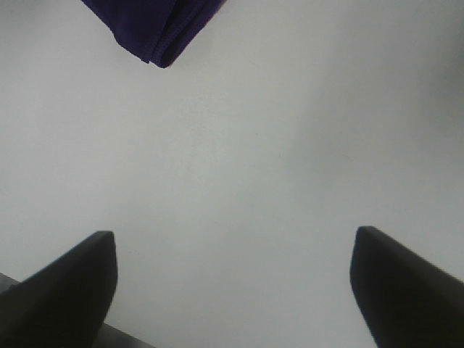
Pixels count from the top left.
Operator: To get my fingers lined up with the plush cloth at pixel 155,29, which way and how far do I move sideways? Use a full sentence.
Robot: The lateral offset of the plush cloth at pixel 155,29 from the gripper fingertips is 4.7 centimeters left.
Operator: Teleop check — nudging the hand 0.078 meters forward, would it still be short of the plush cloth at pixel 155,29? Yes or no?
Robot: yes
